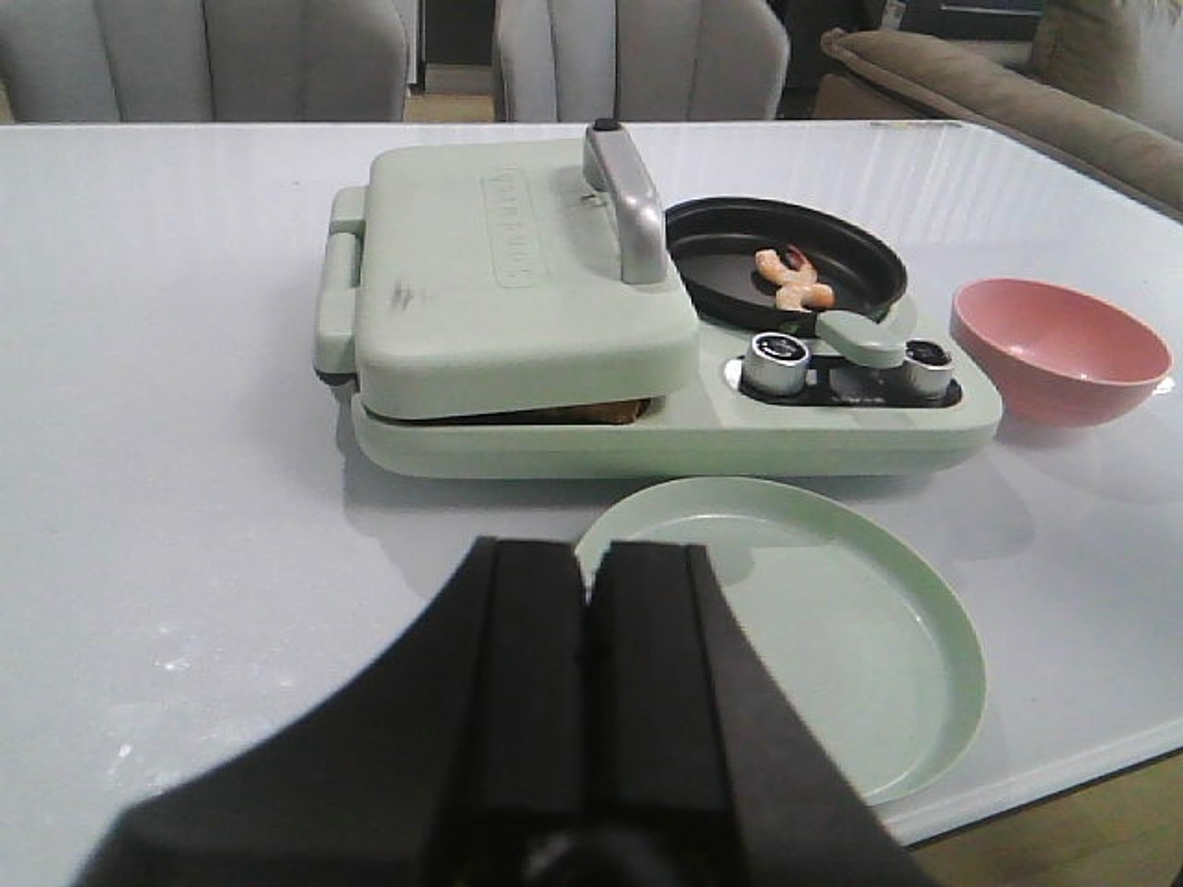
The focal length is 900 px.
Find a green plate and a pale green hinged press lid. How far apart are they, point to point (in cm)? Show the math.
Green plate: pixel (856, 627), depth ≈ 41.8 cm
Pale green hinged press lid: pixel (500, 303), depth ≈ 43.1 cm
Gap across the image ≈ 22.4 cm
Depth gap = 43.1 - 41.8 = 1.3 cm
Total distance = sqrt(gap across the image^2 + depth gap^2) = sqrt(22.4^2 + 1.3^2) = 22.4 cm
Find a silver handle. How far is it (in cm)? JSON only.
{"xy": [614, 167], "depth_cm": 46.6}
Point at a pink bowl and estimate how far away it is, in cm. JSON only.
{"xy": [1061, 352], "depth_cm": 62.0}
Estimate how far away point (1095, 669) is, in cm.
42.4
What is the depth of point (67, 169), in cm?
73.6
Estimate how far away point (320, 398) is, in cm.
52.5
